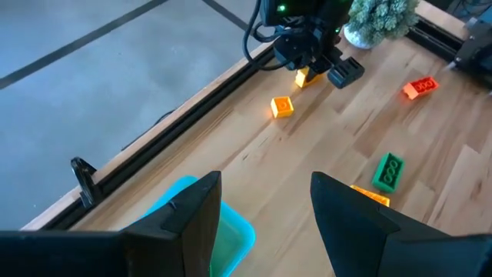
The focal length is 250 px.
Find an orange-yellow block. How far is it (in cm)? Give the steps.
Pixel: (282, 108)
Edge pixels: (271, 108), (292, 105)
Span in the image = √((292 − 271)² + (108 − 105)²) = 21 px
Real span ≈ 4.1 cm
Distance from the camera = focal length × real span ÷ span in the image = 250 × 4.1 ÷ 21 = 48.8 cm
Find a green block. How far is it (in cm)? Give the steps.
Pixel: (385, 180)
Edge pixels: (378, 168), (400, 177)
Span in the image = √((400 − 378)² + (177 − 168)²) = 24 px
Real span ≈ 3.9 cm
Distance from the camera = focal length × real span ÷ span in the image = 250 × 3.9 ÷ 24 = 40.6 cm
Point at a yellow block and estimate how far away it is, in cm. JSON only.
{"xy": [301, 83], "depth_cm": 51.1}
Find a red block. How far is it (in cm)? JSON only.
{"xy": [419, 88], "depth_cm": 52.7}
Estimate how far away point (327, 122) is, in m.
0.49
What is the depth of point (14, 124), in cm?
138.3
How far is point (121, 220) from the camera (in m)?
0.36
